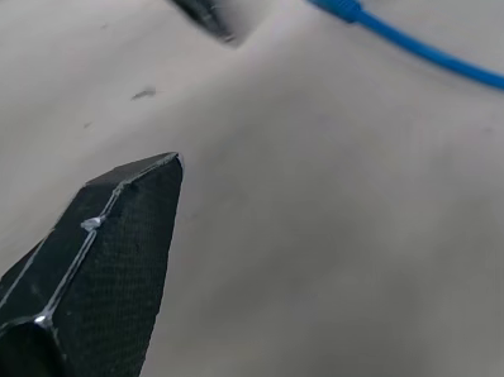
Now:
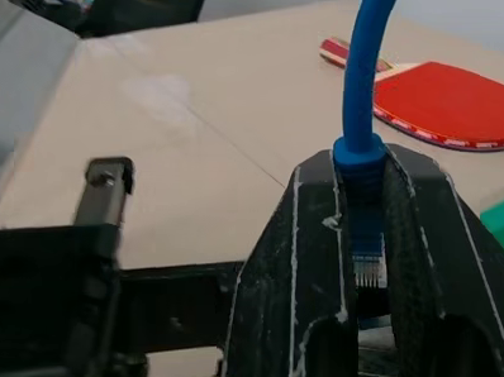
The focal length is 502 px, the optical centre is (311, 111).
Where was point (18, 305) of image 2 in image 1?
on the gripper
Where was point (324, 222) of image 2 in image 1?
on the gripper
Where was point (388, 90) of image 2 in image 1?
out of view
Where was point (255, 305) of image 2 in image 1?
on the gripper
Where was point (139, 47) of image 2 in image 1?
out of view
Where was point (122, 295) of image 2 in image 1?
on the gripper
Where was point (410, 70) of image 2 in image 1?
out of view
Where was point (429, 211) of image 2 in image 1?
on the gripper
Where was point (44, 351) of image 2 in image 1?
on the gripper
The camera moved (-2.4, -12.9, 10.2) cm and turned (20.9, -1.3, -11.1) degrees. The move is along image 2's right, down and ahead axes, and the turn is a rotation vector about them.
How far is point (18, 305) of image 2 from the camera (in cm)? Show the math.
Same point in image 1: it moves with the camera, so can't triangulate
Depth: about 9.5 cm
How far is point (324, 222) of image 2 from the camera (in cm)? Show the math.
Same point in image 1: it moves with the camera, so can't triangulate
Depth: about 7.0 cm
